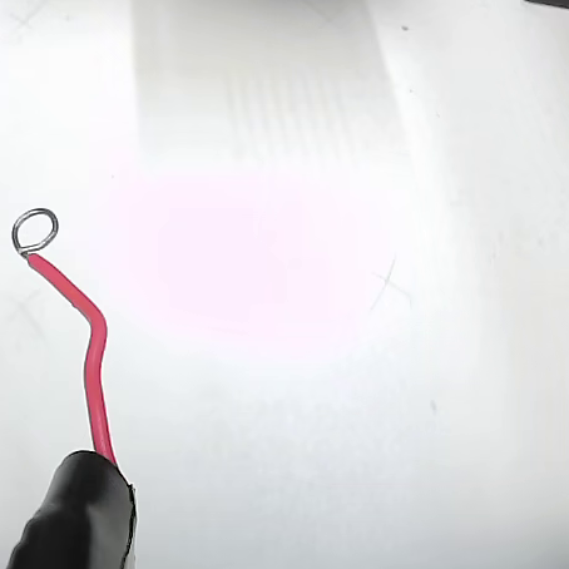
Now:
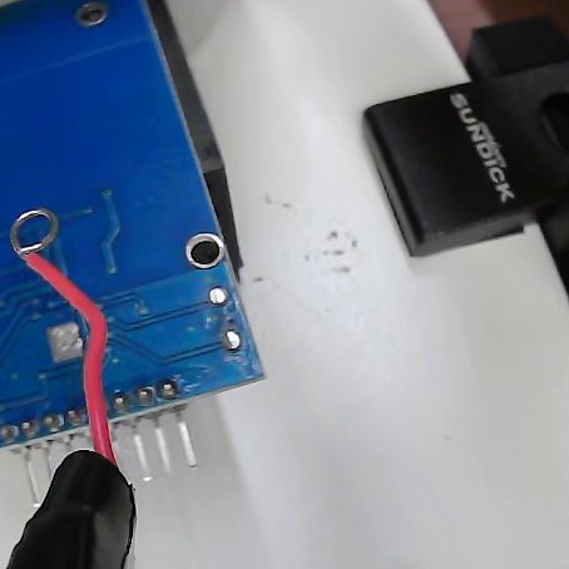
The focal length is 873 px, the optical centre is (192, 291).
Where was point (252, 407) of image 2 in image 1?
[395, 56]
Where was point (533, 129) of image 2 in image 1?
out of view
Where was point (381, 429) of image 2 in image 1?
[491, 96]
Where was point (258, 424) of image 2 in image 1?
[399, 67]
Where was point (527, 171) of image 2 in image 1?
out of view
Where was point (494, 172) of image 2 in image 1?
out of view
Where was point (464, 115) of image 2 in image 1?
out of view
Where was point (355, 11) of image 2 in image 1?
out of view
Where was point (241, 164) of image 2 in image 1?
out of view
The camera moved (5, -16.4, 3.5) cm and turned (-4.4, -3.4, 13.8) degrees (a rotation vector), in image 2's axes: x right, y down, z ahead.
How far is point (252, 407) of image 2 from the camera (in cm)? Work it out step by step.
Same point in image 1: (395, 56)
Lens distortion: too large to triangulate
Depth by eye ≈ 25.9 cm
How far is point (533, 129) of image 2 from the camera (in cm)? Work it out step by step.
Same point in image 1: out of view, so can't triangulate
Depth by eye ≈ 27.1 cm
